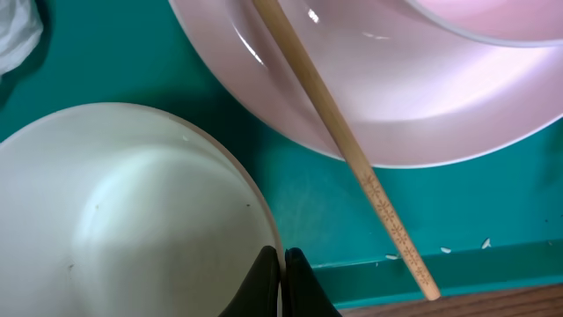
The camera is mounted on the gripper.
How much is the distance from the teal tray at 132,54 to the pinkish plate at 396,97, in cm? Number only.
11.2
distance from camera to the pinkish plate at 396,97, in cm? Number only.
12.1
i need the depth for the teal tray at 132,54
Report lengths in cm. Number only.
11.7
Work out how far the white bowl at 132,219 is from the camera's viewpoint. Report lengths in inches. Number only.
4.9
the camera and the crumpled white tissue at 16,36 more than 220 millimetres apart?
nope
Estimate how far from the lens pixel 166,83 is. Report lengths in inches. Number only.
4.8
